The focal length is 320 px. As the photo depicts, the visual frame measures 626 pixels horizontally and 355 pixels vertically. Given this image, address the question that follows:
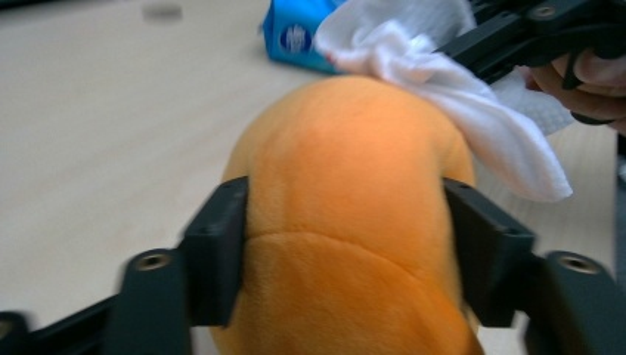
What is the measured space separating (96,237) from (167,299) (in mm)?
165

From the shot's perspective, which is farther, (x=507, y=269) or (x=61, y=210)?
(x=61, y=210)

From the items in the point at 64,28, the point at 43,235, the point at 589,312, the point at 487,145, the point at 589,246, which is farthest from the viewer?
the point at 64,28

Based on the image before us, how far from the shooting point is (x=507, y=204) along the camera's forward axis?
0.235m

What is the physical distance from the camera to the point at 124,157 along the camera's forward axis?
0.754 feet

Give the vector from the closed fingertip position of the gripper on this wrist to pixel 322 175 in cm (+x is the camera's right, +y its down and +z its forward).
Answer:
(-0.7, -0.8, -3.3)

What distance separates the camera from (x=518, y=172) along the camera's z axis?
0.109 metres

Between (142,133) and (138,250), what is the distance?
0.107 metres

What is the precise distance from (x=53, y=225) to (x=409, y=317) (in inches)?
8.28

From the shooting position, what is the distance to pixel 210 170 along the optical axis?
0.751 ft

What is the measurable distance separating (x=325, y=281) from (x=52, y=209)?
0.668 ft

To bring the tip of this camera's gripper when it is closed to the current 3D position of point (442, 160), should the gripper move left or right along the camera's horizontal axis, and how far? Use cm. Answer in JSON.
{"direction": "right", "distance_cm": 2.8}

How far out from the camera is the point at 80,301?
16.0 cm

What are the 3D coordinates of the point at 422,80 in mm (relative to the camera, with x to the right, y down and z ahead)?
(37, -33, 107)

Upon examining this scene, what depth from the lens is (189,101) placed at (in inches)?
11.17

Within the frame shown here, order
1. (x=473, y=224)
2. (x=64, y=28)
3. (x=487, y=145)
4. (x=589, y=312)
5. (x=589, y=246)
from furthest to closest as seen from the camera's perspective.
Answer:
(x=64, y=28), (x=589, y=246), (x=487, y=145), (x=473, y=224), (x=589, y=312)

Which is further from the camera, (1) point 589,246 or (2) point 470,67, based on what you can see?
(1) point 589,246

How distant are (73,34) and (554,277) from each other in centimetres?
45.6

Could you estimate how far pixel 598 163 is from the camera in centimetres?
28.2

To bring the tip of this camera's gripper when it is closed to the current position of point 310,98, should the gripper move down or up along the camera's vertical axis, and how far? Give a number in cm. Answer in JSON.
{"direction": "up", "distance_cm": 3.1}

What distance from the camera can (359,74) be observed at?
0.116 metres

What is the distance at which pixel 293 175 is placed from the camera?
0.083 m

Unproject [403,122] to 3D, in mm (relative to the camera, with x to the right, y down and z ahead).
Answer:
(25, -15, 88)

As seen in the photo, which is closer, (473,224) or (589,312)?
(589,312)

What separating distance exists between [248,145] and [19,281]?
157mm

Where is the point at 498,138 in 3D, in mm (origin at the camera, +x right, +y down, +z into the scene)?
(63, -13, 109)

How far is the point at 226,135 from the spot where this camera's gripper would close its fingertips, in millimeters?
169
